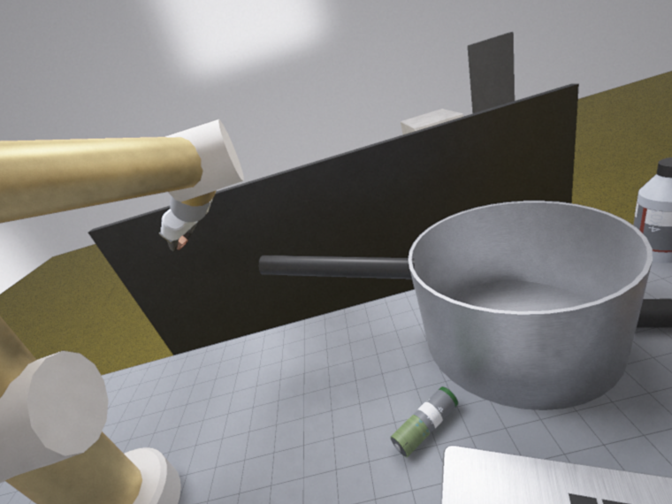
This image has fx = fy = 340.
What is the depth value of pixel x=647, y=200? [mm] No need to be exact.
396
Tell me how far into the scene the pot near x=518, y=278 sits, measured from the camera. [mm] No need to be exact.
447
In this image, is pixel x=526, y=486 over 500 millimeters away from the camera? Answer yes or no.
no
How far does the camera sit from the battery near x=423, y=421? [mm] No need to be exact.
301
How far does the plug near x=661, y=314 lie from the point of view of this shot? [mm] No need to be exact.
330
